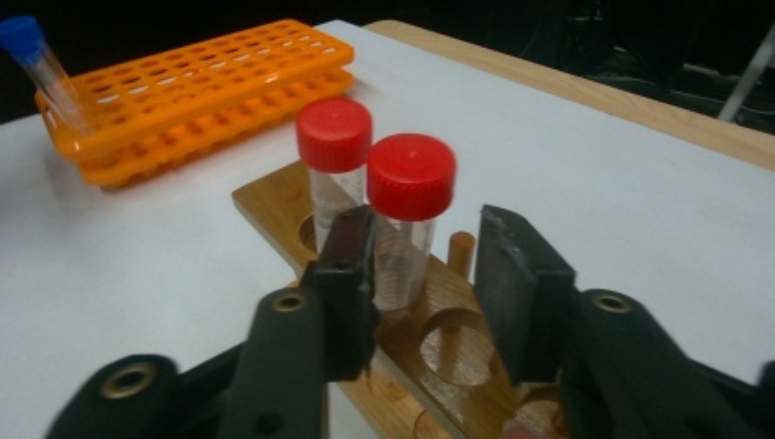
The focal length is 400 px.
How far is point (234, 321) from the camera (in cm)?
21.3
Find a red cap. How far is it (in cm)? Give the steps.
Location: (410, 169)
Edge pixels: (368, 177), (454, 177)
Apparent span = 454 - 368 = 86 px
Physical span ~ 1.6 cm
Depth = focal length * physical span / apparent span = 400 * 1.6 / 86 = 7.4 cm
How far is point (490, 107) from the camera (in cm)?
36.7
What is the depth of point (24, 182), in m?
0.31
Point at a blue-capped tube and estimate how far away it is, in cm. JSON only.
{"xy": [22, 41], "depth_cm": 22.6}
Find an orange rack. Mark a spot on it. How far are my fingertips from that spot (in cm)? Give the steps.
Where the fingertips would meet: pixel (418, 242), depth ~ 11.2 cm
Orange rack: pixel (176, 103), depth ~ 30.0 cm
Forward = object depth - fingertip depth = 30.0 - 11.2 = 18.8 cm
Right of the fingertips ~ -16.9 cm
Down from the fingertips ~ -9.4 cm
Straight-line distance = sqrt(forward**2 + right**2 + down**2) = sqrt(18.8**2 + (-16.9)**2 + (-9.4)**2) = 27.0 cm
